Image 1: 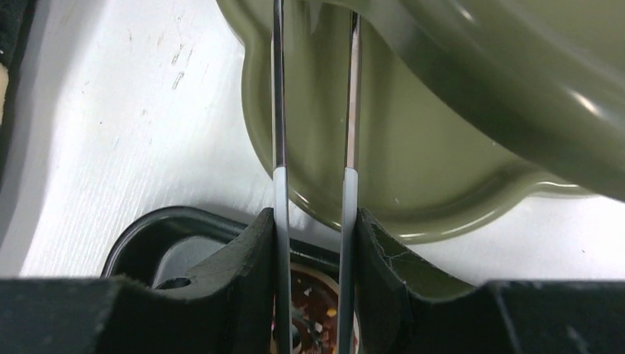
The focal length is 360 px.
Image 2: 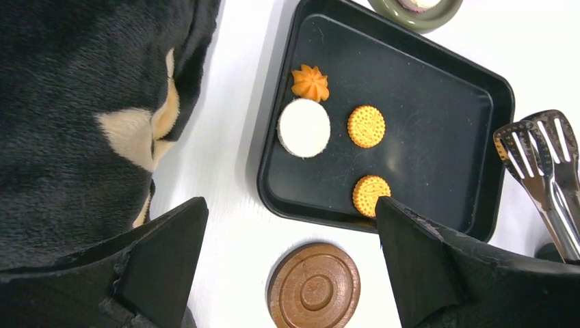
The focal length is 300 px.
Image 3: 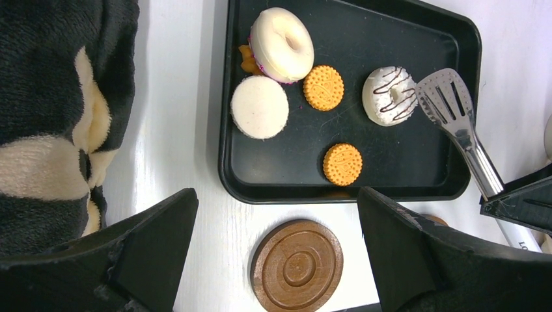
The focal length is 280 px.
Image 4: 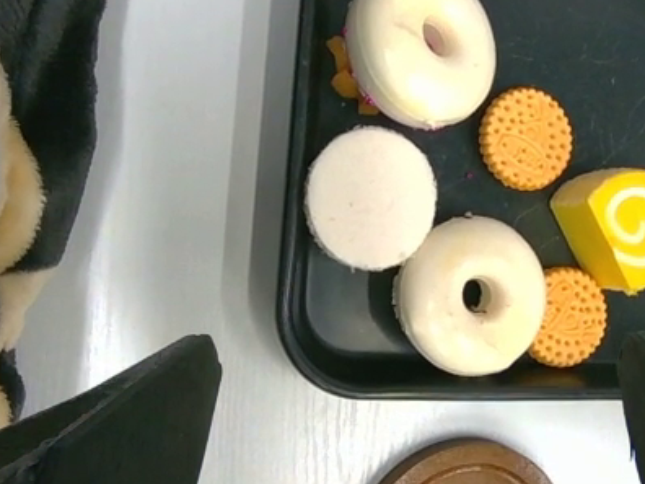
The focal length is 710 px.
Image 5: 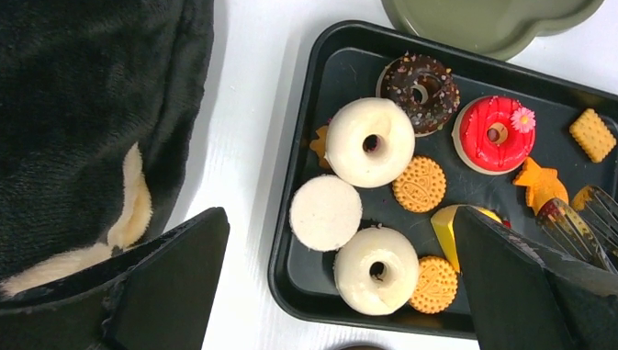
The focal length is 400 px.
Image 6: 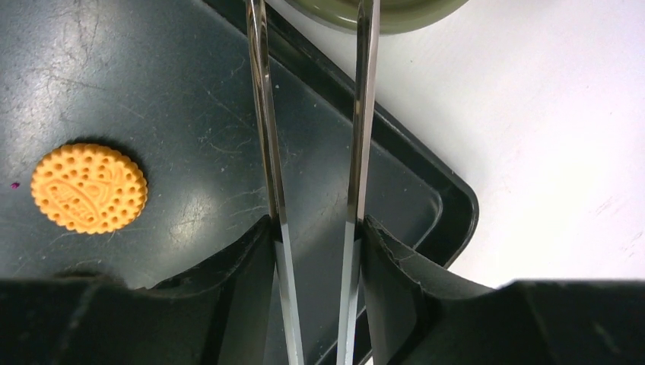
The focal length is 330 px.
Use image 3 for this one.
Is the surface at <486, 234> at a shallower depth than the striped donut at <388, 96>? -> no
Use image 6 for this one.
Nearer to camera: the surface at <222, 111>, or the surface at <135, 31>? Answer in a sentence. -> It's the surface at <135, 31>.
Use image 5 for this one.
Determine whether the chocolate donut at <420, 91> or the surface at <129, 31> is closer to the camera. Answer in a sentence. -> The surface at <129, 31> is the nearer one.
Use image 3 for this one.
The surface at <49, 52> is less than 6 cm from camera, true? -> no
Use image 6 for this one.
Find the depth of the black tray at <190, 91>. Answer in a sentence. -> The depth is 16.6 cm.
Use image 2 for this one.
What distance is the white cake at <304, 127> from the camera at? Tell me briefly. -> 29.1 cm, roughly.
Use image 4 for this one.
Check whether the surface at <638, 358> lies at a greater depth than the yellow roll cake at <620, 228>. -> no
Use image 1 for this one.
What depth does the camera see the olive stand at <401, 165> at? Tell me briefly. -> Roughly 18.3 cm from the viewpoint.
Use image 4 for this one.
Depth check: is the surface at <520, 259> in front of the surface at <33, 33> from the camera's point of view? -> no
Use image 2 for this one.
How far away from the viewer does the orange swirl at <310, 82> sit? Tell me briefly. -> Somewhere near 31.3 cm.
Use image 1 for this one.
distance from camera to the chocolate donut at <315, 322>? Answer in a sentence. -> I'd estimate 15.5 cm.
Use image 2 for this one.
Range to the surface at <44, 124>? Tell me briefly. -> Estimated at 10.4 cm.
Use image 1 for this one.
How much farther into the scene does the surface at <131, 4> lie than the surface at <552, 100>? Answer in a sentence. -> The surface at <131, 4> is 14.6 cm farther back.
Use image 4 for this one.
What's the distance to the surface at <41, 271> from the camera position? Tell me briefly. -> About 23.6 cm from the camera.
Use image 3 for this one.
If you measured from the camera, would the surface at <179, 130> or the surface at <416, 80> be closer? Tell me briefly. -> the surface at <179, 130>
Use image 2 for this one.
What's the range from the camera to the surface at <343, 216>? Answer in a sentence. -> The depth is 33.2 cm.
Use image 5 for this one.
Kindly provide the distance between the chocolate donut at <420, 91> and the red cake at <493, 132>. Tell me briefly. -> ~7.9 cm
